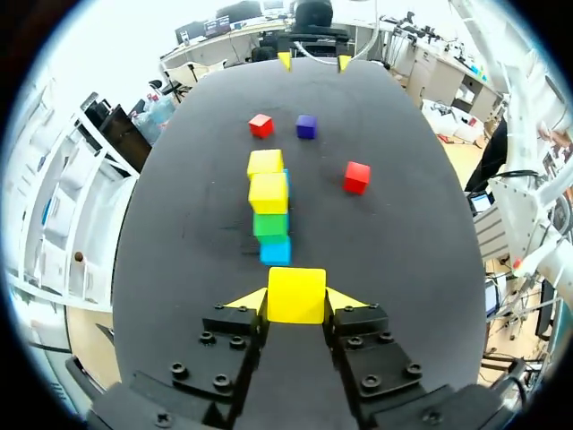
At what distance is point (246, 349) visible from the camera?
0.206 ft

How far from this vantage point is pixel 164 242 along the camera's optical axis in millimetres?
251

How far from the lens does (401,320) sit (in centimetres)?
19.1

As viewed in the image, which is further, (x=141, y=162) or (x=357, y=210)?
(x=141, y=162)

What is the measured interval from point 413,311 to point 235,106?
1.732 ft

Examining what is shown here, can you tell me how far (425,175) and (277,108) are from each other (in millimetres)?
327

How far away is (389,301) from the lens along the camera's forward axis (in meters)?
0.203

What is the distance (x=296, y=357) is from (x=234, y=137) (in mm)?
378

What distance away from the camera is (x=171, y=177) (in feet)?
0.996

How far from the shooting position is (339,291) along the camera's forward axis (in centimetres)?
21.5

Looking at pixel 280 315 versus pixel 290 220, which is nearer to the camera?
pixel 280 315

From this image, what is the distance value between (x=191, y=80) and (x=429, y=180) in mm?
2037

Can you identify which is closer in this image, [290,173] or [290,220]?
[290,220]

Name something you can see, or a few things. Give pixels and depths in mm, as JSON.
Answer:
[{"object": "black counter", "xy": [180, 225], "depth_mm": 262}, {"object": "bright yellow cube", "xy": [295, 294], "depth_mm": 101}]

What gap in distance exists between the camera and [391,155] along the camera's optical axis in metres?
0.292

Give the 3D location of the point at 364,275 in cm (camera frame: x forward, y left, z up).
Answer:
(22.0, -8.8, -7.1)

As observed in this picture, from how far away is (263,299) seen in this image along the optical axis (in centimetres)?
9.9

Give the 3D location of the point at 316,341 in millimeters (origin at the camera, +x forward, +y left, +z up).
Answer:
(192, -25, -148)
